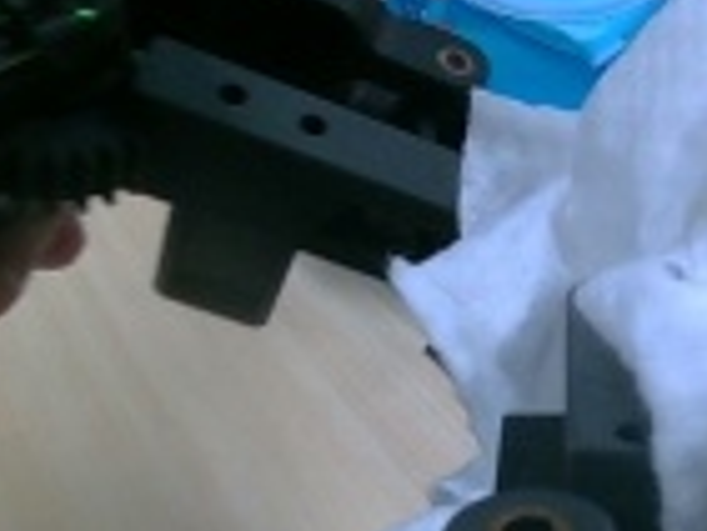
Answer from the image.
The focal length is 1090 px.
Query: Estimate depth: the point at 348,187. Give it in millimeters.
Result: 137 mm
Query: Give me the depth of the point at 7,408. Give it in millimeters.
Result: 368 mm
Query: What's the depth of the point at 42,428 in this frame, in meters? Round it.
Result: 0.36 m
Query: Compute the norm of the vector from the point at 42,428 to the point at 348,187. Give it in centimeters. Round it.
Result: 24 cm
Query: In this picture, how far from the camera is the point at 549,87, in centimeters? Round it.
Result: 33 cm
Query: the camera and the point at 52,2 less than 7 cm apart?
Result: no
